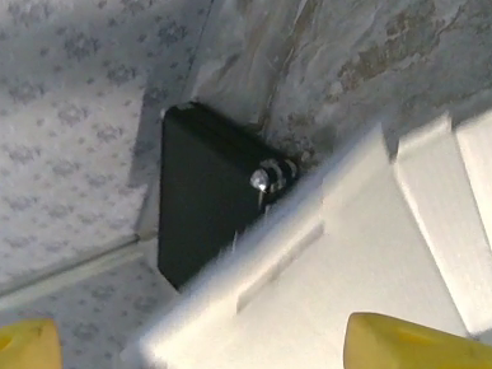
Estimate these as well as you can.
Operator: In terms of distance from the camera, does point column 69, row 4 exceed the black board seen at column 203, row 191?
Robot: no
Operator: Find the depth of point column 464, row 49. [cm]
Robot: approx. 40.2 centimetres
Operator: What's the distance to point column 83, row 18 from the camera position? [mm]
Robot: approx. 539 millimetres
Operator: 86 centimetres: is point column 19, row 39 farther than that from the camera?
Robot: no
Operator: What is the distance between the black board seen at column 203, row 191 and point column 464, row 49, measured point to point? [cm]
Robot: approx. 34.9 centimetres
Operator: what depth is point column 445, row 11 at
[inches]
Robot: approx. 15.9 inches
